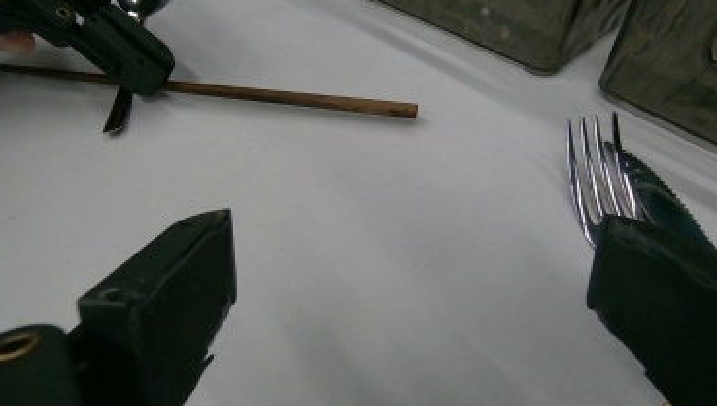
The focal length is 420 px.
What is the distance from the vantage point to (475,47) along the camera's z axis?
0.231 metres

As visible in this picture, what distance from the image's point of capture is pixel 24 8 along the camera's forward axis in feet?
0.629

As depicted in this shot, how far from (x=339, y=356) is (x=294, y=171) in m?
0.085

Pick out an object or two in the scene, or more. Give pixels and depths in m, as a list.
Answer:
- fork (591, 171): 0.167 m

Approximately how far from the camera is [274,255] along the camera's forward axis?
16.2 cm

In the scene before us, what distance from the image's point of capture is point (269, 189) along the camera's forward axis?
183 mm

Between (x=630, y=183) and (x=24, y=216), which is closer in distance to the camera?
(x=630, y=183)

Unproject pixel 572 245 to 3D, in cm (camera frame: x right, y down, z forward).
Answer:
(7.6, 1.5, 14.9)

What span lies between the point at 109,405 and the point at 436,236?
11.9 cm

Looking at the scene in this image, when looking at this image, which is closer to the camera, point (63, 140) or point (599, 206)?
point (599, 206)

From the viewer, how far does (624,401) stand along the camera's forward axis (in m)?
0.117

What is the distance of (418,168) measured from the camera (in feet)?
0.593

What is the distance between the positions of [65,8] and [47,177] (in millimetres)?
80

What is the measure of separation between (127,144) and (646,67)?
9.54 inches

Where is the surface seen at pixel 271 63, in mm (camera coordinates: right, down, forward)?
(-51, -81, 246)

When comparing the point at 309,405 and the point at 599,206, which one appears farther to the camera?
the point at 599,206

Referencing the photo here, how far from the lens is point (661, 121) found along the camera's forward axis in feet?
0.592

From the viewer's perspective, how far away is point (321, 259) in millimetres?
158
